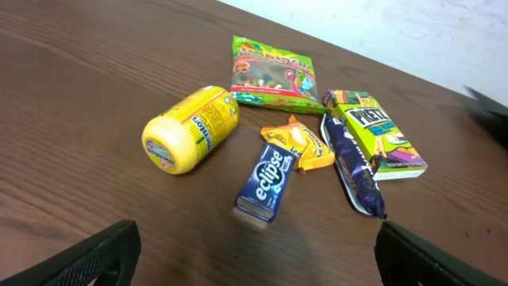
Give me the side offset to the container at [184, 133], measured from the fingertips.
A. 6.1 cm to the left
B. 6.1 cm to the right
A

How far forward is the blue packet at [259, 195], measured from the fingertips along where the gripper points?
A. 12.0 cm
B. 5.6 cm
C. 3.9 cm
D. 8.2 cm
A

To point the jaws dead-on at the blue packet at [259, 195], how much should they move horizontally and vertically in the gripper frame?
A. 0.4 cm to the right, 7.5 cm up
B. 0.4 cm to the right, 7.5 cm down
B

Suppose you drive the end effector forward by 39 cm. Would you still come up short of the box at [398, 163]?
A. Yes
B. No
B

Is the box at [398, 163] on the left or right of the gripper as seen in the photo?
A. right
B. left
A

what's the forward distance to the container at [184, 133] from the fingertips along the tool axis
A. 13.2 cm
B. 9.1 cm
A

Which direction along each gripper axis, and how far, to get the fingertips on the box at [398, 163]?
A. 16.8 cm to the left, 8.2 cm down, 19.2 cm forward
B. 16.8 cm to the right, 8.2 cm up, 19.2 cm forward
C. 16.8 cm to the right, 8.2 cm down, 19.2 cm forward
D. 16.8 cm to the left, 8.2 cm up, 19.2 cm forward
C

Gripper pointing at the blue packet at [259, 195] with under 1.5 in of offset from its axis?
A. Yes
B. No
B

